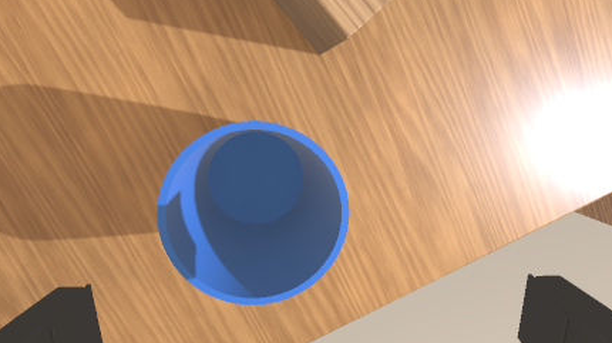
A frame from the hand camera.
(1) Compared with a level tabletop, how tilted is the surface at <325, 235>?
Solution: 86°
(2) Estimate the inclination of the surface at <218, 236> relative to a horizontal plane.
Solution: 84°
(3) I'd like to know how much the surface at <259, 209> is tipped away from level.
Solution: 0°
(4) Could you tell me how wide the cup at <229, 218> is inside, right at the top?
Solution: 5.4 centimeters
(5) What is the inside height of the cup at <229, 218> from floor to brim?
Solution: 6.2 centimeters
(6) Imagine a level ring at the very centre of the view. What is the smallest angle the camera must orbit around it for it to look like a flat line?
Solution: 78°
